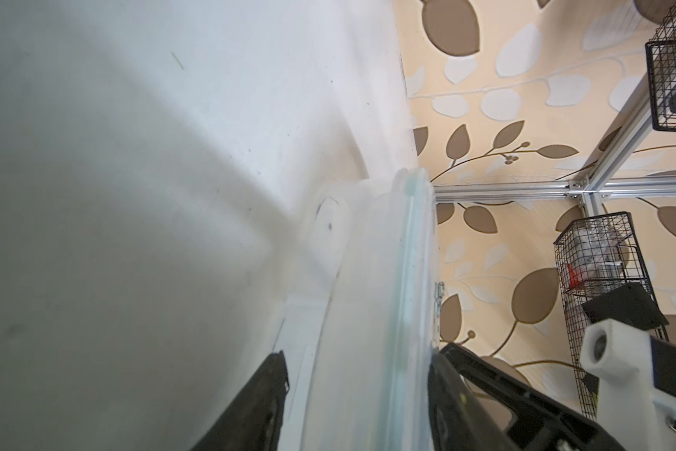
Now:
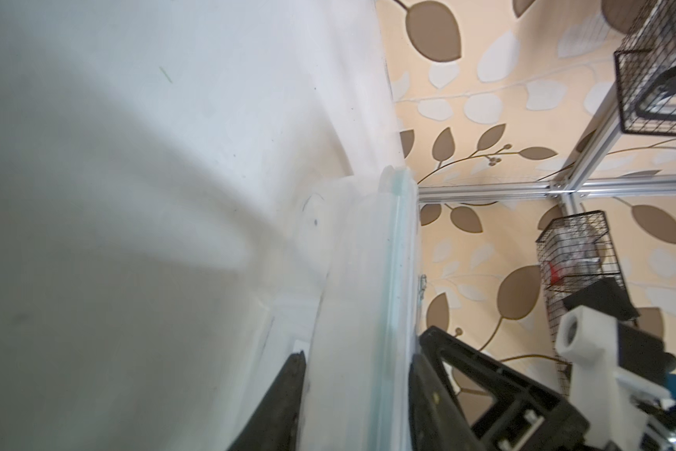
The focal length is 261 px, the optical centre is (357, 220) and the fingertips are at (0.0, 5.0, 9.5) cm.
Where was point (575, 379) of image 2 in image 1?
[603, 395]
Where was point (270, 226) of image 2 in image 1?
[284, 225]
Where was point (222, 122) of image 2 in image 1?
[236, 114]
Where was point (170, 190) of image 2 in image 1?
[183, 186]
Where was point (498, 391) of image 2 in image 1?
[522, 412]
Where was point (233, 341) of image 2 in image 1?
[246, 344]
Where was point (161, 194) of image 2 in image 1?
[174, 190]
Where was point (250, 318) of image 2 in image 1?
[261, 319]
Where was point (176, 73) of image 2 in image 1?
[188, 59]
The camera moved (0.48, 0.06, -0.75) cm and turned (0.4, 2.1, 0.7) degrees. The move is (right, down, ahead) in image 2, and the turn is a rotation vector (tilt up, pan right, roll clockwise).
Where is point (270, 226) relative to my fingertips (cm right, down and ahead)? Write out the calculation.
Same point in image 1: (284, 225)
Lens distortion: small
With the camera's turn undone = (284, 225) rotated by (-0.4, -2.1, -0.7) degrees = (274, 228)
Disparity in x = 274 − 270 = 4 px, too small to triangulate
Depth by eye ≈ 13.3 cm
Right of the camera = (x − centre x) × depth / focal length = (270 − 357) × 13.3 / 261 = -4.4 cm
Down from the camera = (y − centre y) × depth / focal length = (226 − 220) × 13.3 / 261 = 0.3 cm
From the fingertips = (right, down, depth) − fingertips = (-4.4, 0.3, 13.3) − (0.0, 5.0, 9.5) = (-4.4, -4.7, 3.8) cm
Is that point where the fingertips would close? no
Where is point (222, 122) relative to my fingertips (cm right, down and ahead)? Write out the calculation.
Same point in image 1: (236, 114)
Lens distortion: small
With the camera's turn undone = (236, 114) rotated by (-0.4, -2.1, -0.7) degrees = (223, 116)
Disparity in y = 116 − 122 = -6 px, too small to triangulate
Depth by eye ≈ 10.1 cm
Right of the camera ≈ -5.3 cm
Down from the camera ≈ -3.6 cm
From the fingertips = (right, down, depth) − fingertips = (-5.3, -3.6, 10.1) − (0.0, 5.0, 9.5) = (-5.3, -8.6, 0.6) cm
Is that point where the fingertips would close? no
